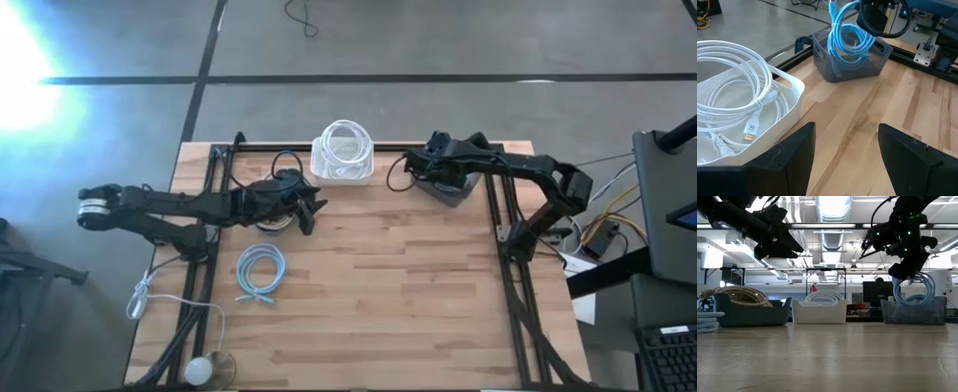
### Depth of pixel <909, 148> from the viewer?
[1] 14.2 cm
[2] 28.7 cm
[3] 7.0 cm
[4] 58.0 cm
3

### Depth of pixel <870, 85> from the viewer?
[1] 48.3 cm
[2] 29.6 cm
1

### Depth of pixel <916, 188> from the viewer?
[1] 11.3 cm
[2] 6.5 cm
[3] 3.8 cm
2

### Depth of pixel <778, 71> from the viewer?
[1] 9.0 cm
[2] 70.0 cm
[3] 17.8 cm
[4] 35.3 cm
4

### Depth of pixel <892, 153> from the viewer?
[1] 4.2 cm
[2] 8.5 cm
2

